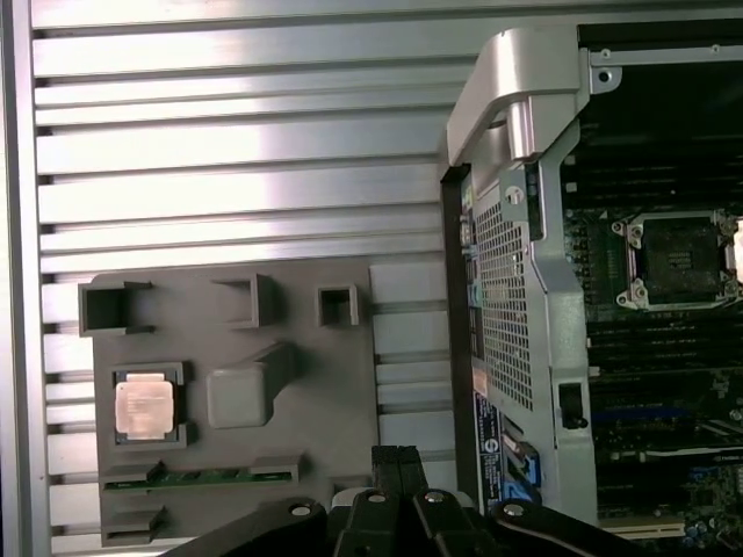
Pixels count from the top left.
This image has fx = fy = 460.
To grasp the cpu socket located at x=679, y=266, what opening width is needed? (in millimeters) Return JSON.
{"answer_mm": 81}

